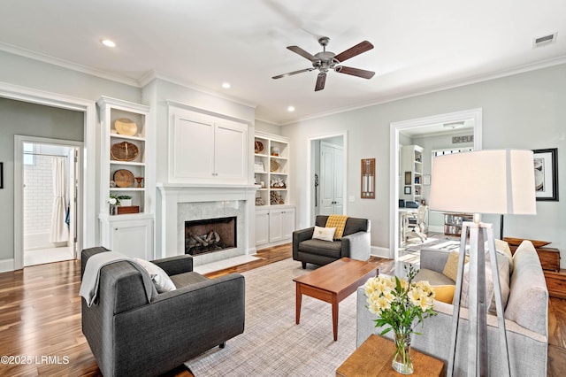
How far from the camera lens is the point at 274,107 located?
5.55 m

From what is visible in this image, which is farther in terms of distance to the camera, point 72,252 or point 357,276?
point 72,252

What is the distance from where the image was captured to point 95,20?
107 inches

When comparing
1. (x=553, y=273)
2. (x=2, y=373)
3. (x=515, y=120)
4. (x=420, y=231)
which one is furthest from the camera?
(x=420, y=231)

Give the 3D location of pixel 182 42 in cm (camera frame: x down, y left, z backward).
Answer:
(-169, 117, -310)

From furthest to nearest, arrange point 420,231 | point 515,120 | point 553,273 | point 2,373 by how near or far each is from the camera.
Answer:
1. point 420,231
2. point 515,120
3. point 553,273
4. point 2,373

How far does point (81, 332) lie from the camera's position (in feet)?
7.98

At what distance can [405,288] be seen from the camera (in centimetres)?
130

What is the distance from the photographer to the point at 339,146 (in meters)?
7.96

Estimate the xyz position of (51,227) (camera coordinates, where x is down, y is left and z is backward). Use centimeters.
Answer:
(83, 486, -561)

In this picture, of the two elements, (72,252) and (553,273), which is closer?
(553,273)

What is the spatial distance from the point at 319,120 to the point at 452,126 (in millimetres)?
3691

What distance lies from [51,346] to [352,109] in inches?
217

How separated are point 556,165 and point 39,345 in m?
5.92

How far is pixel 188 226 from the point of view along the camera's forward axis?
4.61 m

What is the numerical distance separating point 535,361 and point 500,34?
3234mm

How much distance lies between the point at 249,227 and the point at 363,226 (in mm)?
2133

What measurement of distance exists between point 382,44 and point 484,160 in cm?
251

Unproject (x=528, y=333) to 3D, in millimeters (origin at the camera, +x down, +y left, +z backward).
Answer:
(666, -1131, -1229)

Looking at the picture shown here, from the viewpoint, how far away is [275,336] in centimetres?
236

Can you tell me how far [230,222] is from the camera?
5.17m

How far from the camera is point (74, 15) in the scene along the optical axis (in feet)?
8.63
